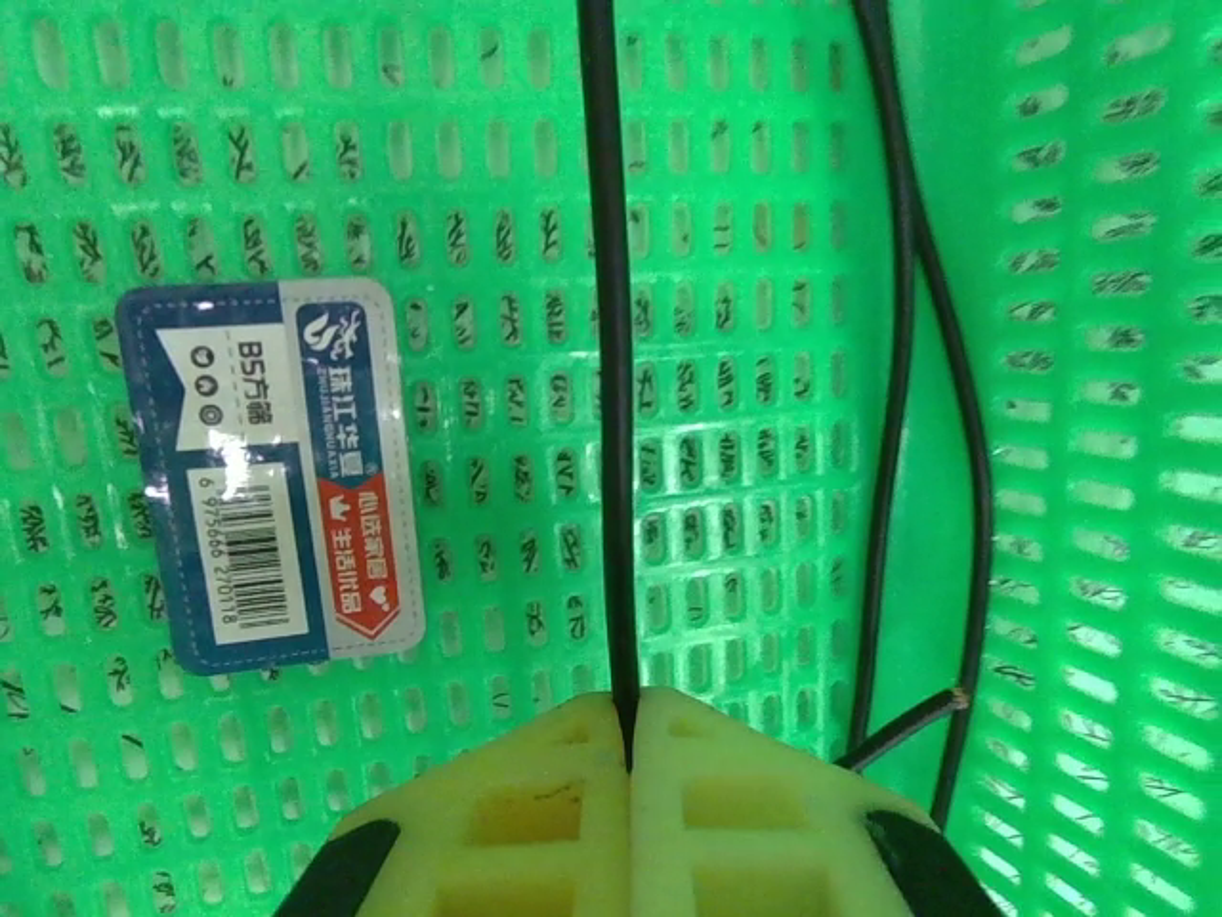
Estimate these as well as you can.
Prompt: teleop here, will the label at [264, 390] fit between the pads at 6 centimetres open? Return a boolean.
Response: true

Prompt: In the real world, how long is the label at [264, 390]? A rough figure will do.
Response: 5 centimetres

